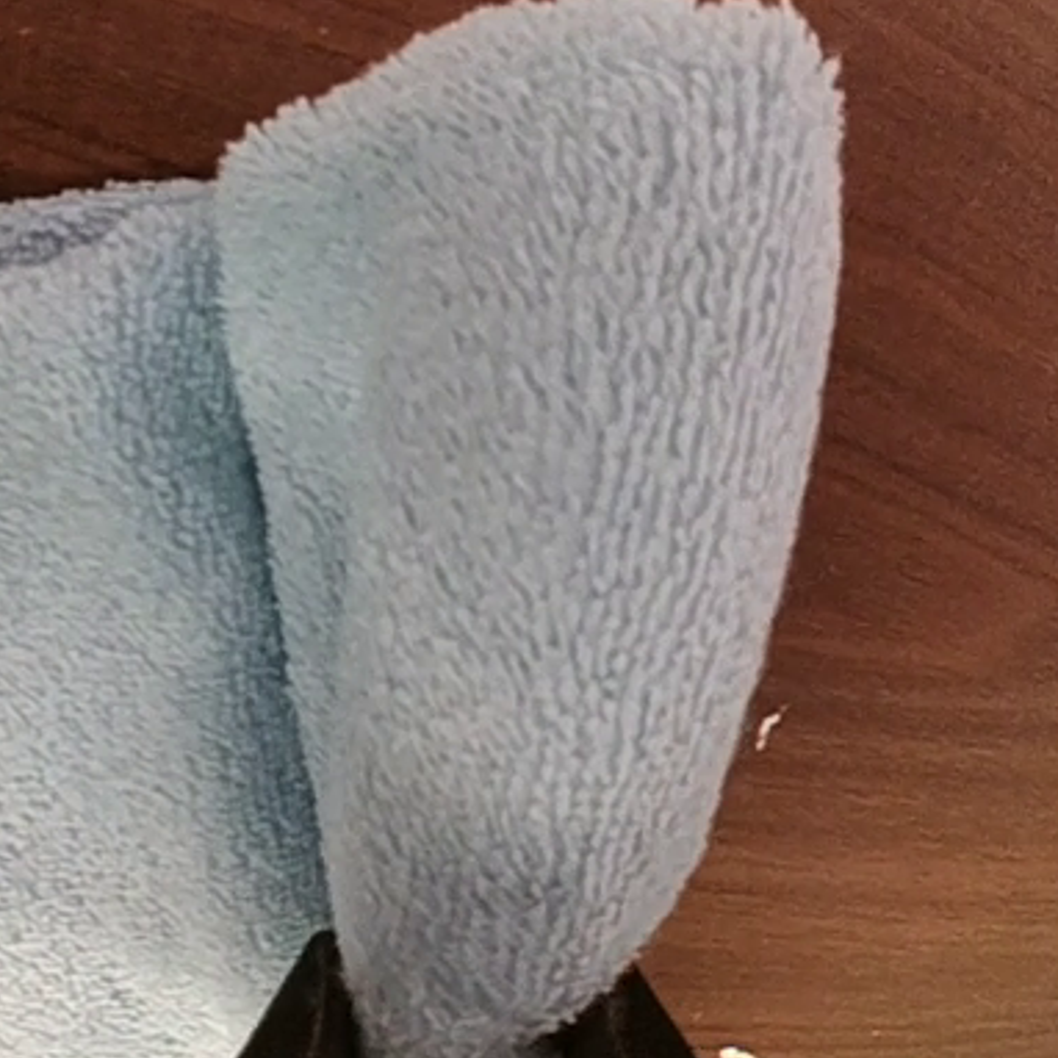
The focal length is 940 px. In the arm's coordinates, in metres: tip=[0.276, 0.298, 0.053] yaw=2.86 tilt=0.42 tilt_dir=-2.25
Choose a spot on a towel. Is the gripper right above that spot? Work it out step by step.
Towel: pixel (283, 541)
Spot straight below the gripper: (463, 971)
Error right in the image ≈ -0.016 m
Error up in the image ≈ 0.046 m
Image right, in the arm's axes = (cos(yaw), sin(yaw)) = (cos(2.86), sin(2.86)) = (-0.961, 0.278)
Image up, in the arm's axes = (-sin(yaw), cos(yaw)) = (-0.278, -0.961)
Move = error right * image right + error up * image up = -0.016 * (-0.961, 0.278) + 0.046 * (-0.278, -0.961) = (0.003, -0.049) m
Target = tip + move = (0.276, 0.298) + (0.003, -0.049) = (0.279, 0.249) m
Length of the move = sqrt(0.003^2 + (-0.049)^2) = 0.049 m
Lined up (within 0.02 m)? 0.049 >= 0.02, so no
